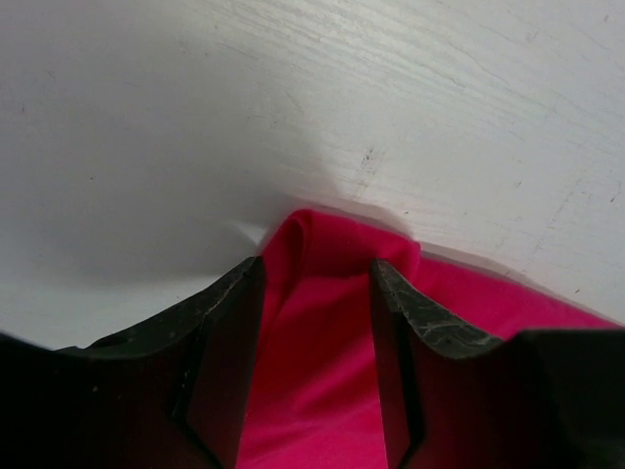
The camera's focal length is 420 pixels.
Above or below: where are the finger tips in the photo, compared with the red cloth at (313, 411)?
above

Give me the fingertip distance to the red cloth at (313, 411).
7.0 cm

